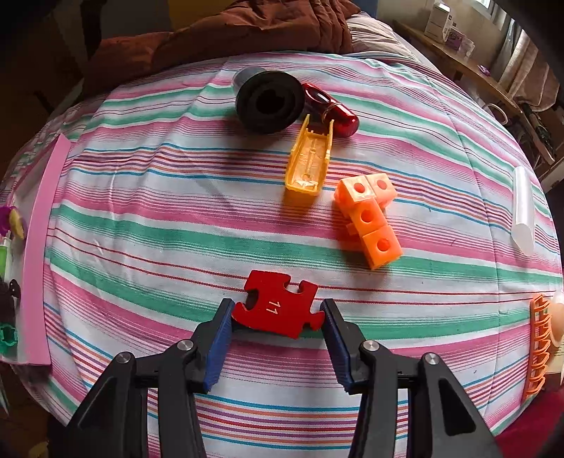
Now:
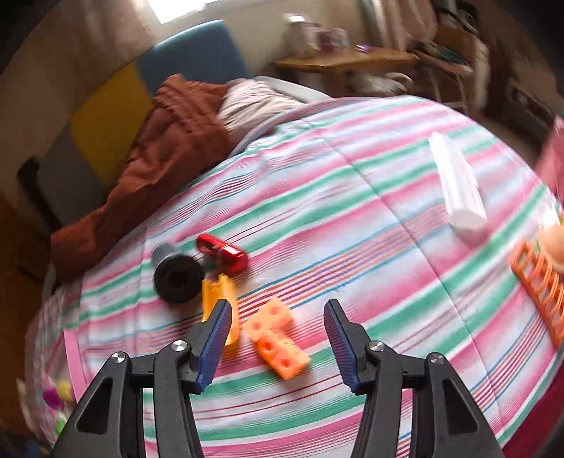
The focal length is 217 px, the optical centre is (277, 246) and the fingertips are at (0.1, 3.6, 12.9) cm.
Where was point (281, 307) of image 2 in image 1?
[389, 186]
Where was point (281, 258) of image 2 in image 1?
[387, 150]
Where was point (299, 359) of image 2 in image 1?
[398, 247]
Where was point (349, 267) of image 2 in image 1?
[443, 200]
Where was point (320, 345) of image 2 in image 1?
[405, 250]
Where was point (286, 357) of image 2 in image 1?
[387, 237]
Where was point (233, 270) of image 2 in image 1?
[338, 129]
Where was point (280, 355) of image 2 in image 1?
[380, 233]
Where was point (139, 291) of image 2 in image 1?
[190, 108]
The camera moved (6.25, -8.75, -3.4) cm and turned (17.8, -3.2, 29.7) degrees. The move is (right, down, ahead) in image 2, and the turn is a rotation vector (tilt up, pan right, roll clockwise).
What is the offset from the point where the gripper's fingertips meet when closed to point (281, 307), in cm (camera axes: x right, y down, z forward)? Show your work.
In image 1: (389, 186)
Lens distortion: too large to triangulate
Estimated depth ≈ 17.6 cm
Right of the camera ≈ 0.4 cm
Down from the camera ≈ 5.1 cm
From the fingertips = (right, down, depth) − fingertips = (0.4, 5.1, 17.6) − (0.1, 3.6, 12.9) = (0.3, 1.5, 4.7) cm
Between the fingers? no
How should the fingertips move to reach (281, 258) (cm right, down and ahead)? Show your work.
In image 1: (387, 150)
Lens distortion: too large to triangulate
Estimated depth ≈ 22.1 cm
Right of the camera = (x − centre x) × depth ÷ focal length = (281 − 277) × 22.1 ÷ 217 = 0.4 cm
Down from the camera = (y − centre y) × depth ÷ focal length = (258 − 246) × 22.1 ÷ 217 = 1.2 cm
From the fingertips = (right, down, depth) − fingertips = (0.4, 1.2, 22.1) − (0.1, 3.6, 12.9) = (0.3, -2.4, 9.2) cm
Between the fingers? no
